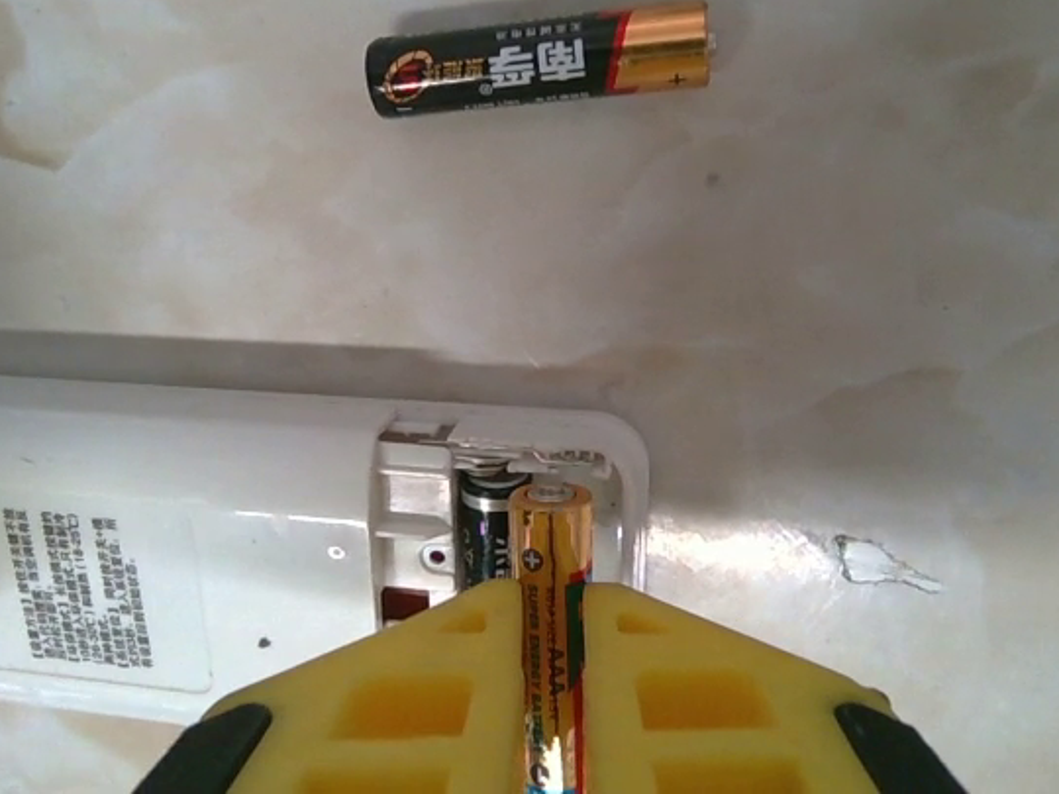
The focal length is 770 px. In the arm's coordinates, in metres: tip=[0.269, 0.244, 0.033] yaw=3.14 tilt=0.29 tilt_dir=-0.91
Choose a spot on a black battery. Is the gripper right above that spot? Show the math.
Black battery: pixel (483, 530)
Where the gripper would land: (572, 553)
Error right in the image ≈ -0.011 m
Error up in the image ≈ 0.007 m
Image right, in the arm's axes = (cos(yaw), sin(yaw)) = (cos(3.14), sin(3.14)) = (-1.000, 0.002)
Image up, in the arm's axes = (-sin(yaw), cos(yaw)) = (-0.002, -1.000)
Move = error right × image right + error up × image up = -0.011 × (-1.000, 0.002) + 0.007 × (-0.002, -1.000) = (0.011, -0.007) m
New position = tip + move = (0.269, 0.244) + (0.011, -0.007) = (0.280, 0.237) m
Distance to move = √(0.011² + (-0.007)²) = 0.013 m
Lined up (within 0.02 m)? 0.013 < 0.02, so yes
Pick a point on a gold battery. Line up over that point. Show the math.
Gold battery: pixel (661, 40)
Where the gripper would land: (572, 553)
Error right in the image ≈ 0.011 m
Error up in the image ≈ 0.069 m
Image right, in the arm's axes = (cos(yaw), sin(yaw)) = (cos(3.14), sin(3.14)) = (-1.000, 0.002)
Image up, in the arm's axes = (-sin(yaw), cos(yaw)) = (-0.002, -1.000)
Move = error right × image right + error up × image up = 0.011 × (-1.000, 0.002) + 0.069 × (-0.002, -1.000) = (-0.011, -0.069) m
New position = tip + move = (0.269, 0.244) + (-0.011, -0.069) = (0.258, 0.175) m
Distance to move = √((-0.011)² + (-0.069)²) = 0.070 m
Already lined up (within 0.02 m)? 0.070 ≥ 0.02, so no
